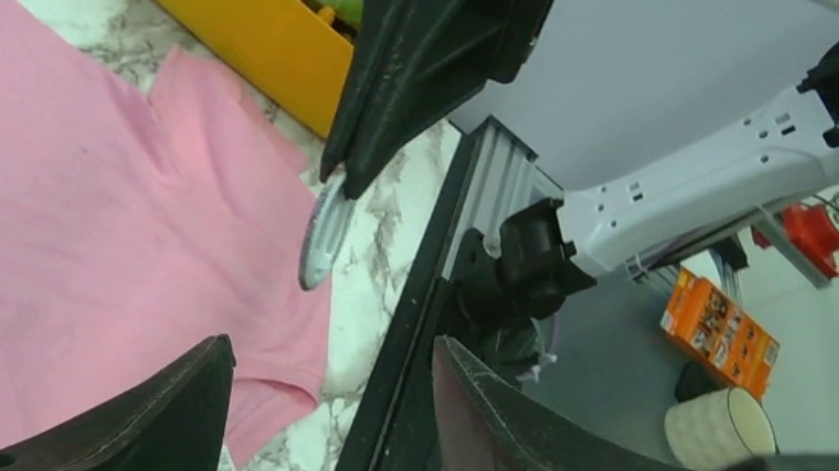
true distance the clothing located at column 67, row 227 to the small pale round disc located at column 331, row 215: 312 millimeters
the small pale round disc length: 38 millimeters
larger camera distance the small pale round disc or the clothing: the clothing
